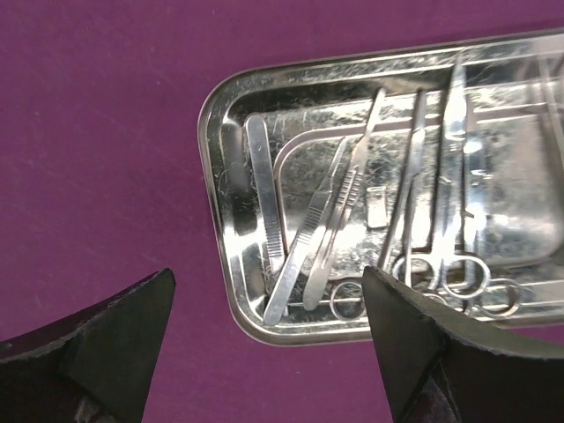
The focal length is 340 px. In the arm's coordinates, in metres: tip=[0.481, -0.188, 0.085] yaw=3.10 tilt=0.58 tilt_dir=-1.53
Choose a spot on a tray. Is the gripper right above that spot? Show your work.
Tray: pixel (312, 105)
Where the gripper would land: (278, 228)
Error right in the picture ≈ 0.019 m
Error up in the picture ≈ 0.071 m
Picture right, in the arm's axes = (cos(yaw), sin(yaw)) = (cos(3.10), sin(3.10)) = (-0.999, 0.042)
Picture up, in the arm's axes = (-sin(yaw), cos(yaw)) = (-0.042, -0.999)
Move = error right × picture right + error up × picture up = 0.019 × (-0.999, 0.042) + 0.071 × (-0.042, -0.999) = (-0.022, -0.070) m
Target = tip + move = (0.481, -0.188) + (-0.022, -0.070) = (0.459, -0.258) m
Length of the move = √((-0.022)² + (-0.070)²) = 0.073 m
Lined up (within 0.02 m)? 0.073 ≥ 0.02, so no
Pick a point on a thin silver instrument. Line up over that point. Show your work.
Thin silver instrument: pixel (308, 235)
Where the gripper would land: (278, 228)
Error right in the picture ≈ 0.019 m
Error up in the picture ≈ -0.004 m
Picture right, in the arm's axes = (cos(yaw), sin(yaw)) = (cos(3.10), sin(3.10)) = (-0.999, 0.042)
Picture up, in the arm's axes = (-sin(yaw), cos(yaw)) = (-0.042, -0.999)
Move = error right × picture right + error up × picture up = 0.019 × (-0.999, 0.042) + (-0.004) × (-0.042, -0.999) = (-0.019, 0.005) m
Target = tip + move = (0.481, -0.188) + (-0.019, 0.005) = (0.462, -0.183) m
Length of the move = √((-0.019)² + 0.005²) = 0.01965 m
Lined up before moving (within 0.02 m)? 0.01965 < 0.02, so yes
